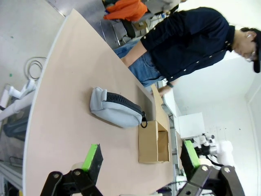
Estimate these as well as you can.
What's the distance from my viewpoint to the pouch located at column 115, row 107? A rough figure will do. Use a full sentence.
Relative to the camera, the pouch located at column 115, row 107 sits at a depth of 39 centimeters.

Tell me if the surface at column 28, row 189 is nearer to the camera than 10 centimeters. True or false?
False.

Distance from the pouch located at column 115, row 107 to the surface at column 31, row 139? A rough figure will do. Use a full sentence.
The 3D distance between the surface at column 31, row 139 and the pouch located at column 115, row 107 comes to 22 centimeters.

